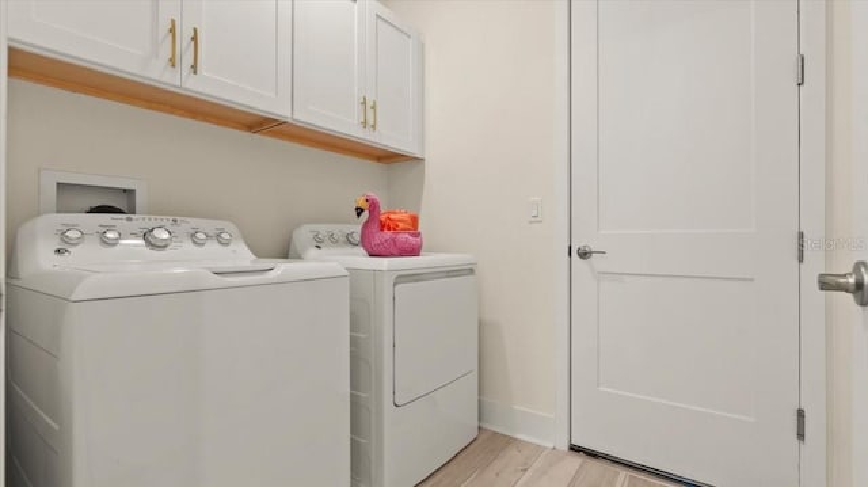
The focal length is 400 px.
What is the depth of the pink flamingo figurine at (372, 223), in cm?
166.1
